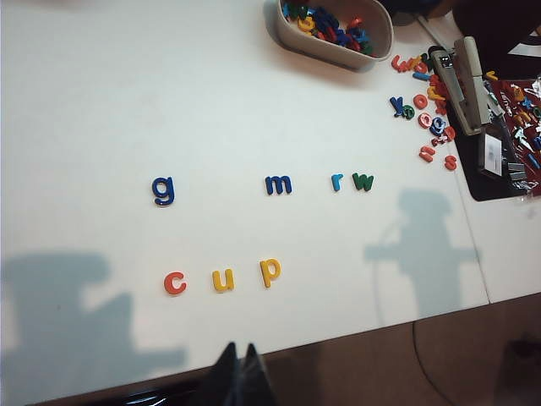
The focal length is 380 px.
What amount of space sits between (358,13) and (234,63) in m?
0.228

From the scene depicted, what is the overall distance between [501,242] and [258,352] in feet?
1.451

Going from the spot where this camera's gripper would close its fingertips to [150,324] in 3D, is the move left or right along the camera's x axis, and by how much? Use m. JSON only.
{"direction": "left", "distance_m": 0.124}

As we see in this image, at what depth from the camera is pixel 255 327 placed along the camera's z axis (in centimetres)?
44.1

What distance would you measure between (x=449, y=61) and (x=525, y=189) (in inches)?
10.27

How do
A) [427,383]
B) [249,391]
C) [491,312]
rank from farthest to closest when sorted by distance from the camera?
[491,312]
[427,383]
[249,391]

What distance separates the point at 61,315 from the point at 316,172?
342 millimetres

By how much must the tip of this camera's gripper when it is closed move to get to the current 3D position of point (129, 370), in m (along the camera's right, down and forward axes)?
(-0.138, 0.128, 0.289)

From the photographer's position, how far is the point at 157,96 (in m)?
0.471

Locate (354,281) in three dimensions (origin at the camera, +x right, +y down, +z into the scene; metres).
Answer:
(0.101, 0.102, 0.505)

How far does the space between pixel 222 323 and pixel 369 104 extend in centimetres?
39.2

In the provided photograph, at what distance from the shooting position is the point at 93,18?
46.7 centimetres

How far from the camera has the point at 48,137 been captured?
413mm

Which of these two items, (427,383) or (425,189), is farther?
(427,383)

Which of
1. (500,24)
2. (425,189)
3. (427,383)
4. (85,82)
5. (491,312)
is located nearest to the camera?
(85,82)

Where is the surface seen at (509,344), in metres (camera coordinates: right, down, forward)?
(0.948, 0.576, 1.577)

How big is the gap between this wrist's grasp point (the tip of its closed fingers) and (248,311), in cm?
35.9

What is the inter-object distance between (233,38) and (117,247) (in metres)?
0.323

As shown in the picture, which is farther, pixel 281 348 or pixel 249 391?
pixel 281 348

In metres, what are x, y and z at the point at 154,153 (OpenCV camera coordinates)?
(-0.145, -0.059, 0.451)

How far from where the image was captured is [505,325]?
62.92 inches

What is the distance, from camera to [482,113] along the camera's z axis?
2.072 feet

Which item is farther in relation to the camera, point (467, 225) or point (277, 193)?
point (467, 225)

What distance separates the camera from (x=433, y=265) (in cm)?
56.1

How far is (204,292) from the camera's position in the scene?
43.0 cm

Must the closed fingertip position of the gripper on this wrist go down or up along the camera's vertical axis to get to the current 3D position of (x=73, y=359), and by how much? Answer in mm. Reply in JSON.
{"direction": "down", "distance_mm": 111}

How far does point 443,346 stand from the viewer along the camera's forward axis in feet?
4.774
